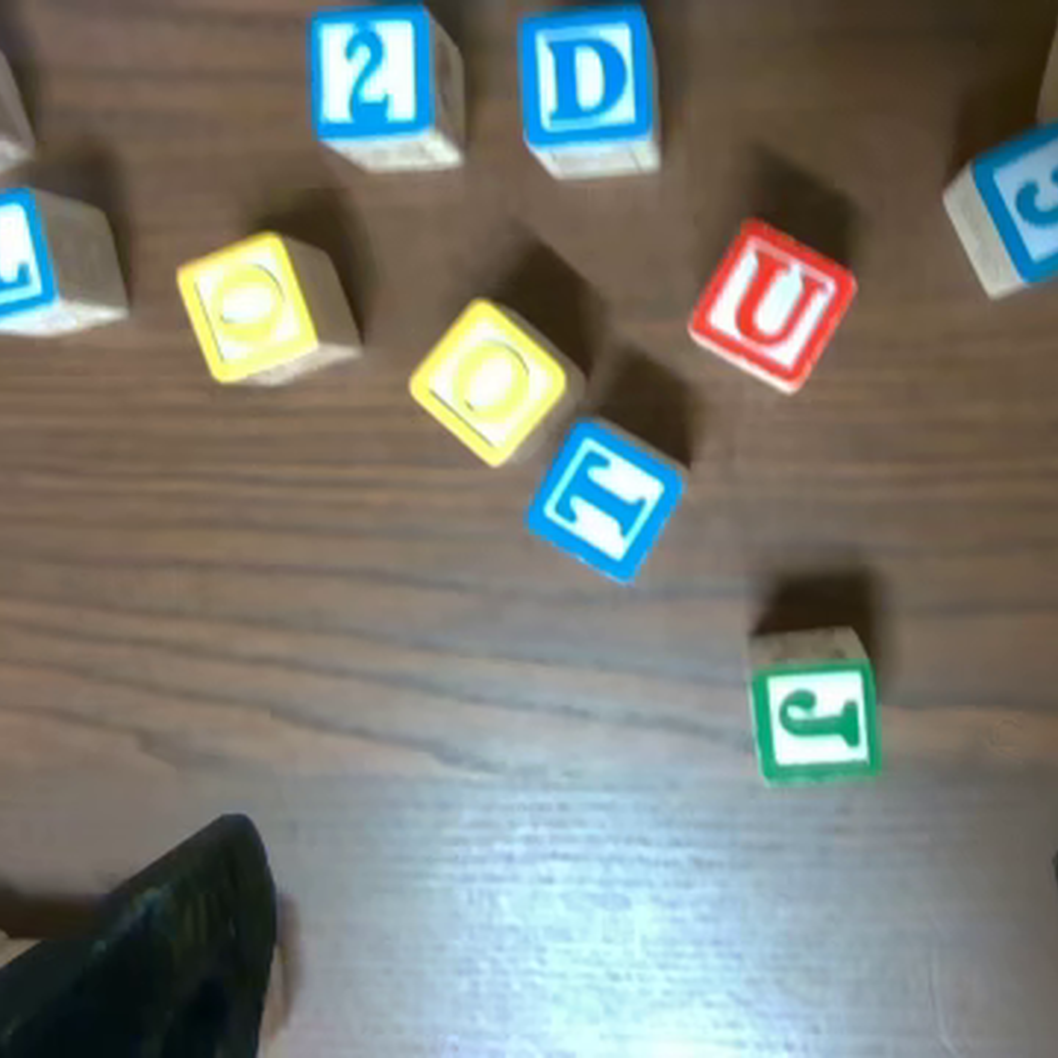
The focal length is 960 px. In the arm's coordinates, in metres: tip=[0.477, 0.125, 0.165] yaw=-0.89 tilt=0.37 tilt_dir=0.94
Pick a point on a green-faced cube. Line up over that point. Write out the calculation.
Green-faced cube: at (812, 674)
Spot straight below the gripper: (703, 609)
Gap right in the image ≈ 0.027 m
Gap up in the image ≈ -0.011 m
Image right, in the arm's axes = (cos(yaw), sin(yaw)) = (cos(-0.89), sin(-0.89)) = (0.629, -0.777)
Image up, in the arm's axes = (-sin(yaw), cos(yaw)) = (0.777, 0.629)
Move = gap right × image right + gap up × image up = 0.027 × (0.629, -0.777) + (-0.011) × (0.777, 0.629) = (0.008, -0.028) m
New position = tip + move = (0.477, 0.125) + (0.008, -0.028) = (0.485, 0.097) m
Distance to move = √(0.008² + (-0.028)²) = 0.029 m
Already lined up (within 0.02 m)? 0.029 ≥ 0.02, so no
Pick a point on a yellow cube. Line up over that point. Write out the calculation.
Yellow cube: at (265, 298)
Spot straight below the gripper: (703, 609)
Gap right in the image ≈ -0.108 m
Gap up in the image ≈ 0.081 m
Image right, in the arm's axes = (cos(yaw), sin(yaw)) = (cos(-0.89), sin(-0.89)) = (0.629, -0.777)
Image up, in the arm's axes = (-sin(yaw), cos(yaw)) = (0.777, 0.629)
Move = gap right × image right + gap up × image up = -0.108 × (0.629, -0.777) + 0.081 × (0.777, 0.629) = (-0.005, 0.135) m
New position = tip + move = (0.477, 0.125) + (-0.005, 0.135) = (0.472, 0.260) m
Distance to move = √((-0.005)² + 0.135²) = 0.135 m
Already lined up (within 0.02 m)? 0.135 ≥ 0.02, so no
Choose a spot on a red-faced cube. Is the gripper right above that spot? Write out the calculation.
Red-faced cube: at (780, 292)
Spot straight below the gripper: (703, 609)
Gap right in the image ≈ 0.019 m
Gap up in the image ≈ 0.080 m
Image right, in the arm's axes = (cos(yaw), sin(yaw)) = (cos(-0.89), sin(-0.89)) = (0.629, -0.777)
Image up, in the arm's axes = (-sin(yaw), cos(yaw)) = (0.777, 0.629)
Move = gap right × image right + gap up × image up = 0.019 × (0.629, -0.777) + 0.080 × (0.777, 0.629) = (0.074, 0.036) m
New position = tip + move = (0.477, 0.125) + (0.074, 0.036) = (0.551, 0.161) m
Distance to move = √(0.074² + 0.036²) = 0.082 m
Lined up (within 0.02 m)? 0.082 ≥ 0.02, so no
